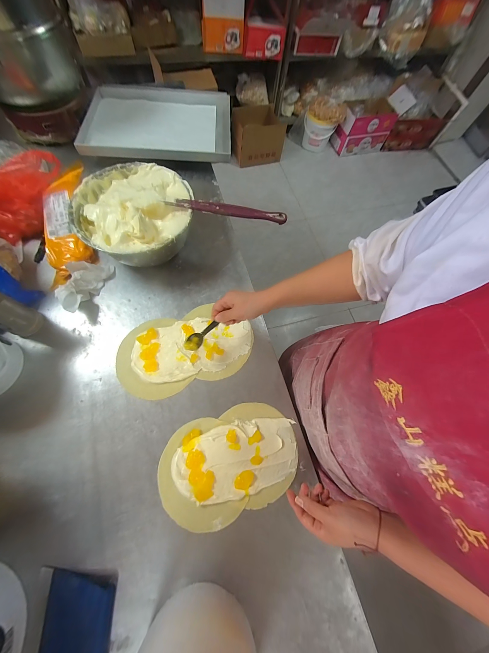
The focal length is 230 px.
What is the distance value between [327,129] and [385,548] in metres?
2.191

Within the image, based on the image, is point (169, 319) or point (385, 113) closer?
point (169, 319)

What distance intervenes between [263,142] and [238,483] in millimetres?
2001

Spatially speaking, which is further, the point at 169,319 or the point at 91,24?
the point at 91,24

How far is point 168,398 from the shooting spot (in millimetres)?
475

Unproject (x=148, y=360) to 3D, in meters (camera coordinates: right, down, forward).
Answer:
(-0.203, 0.071, 0.486)

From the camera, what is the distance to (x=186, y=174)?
68.8cm

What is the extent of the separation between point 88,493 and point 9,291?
1.389 feet

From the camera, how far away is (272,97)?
1.587 meters

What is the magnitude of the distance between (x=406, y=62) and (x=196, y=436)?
241.0 cm

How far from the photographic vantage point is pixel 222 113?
766 millimetres

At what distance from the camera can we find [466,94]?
1453 mm

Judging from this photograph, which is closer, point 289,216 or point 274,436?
point 274,436

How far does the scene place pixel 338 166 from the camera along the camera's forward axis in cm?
173.9

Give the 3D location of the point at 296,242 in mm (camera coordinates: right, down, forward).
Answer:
(353, -568, 1553)

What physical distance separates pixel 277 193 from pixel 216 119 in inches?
38.36

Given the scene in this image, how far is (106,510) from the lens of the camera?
0.397 m

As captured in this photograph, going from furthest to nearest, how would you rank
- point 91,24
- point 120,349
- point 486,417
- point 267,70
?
point 267,70, point 91,24, point 120,349, point 486,417

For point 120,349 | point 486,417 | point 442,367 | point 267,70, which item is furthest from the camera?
point 267,70

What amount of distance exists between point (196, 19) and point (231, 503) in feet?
6.686

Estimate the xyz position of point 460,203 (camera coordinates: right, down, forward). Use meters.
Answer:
(0.193, -0.110, 0.205)

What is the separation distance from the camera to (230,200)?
155.0cm

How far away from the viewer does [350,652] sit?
347 millimetres
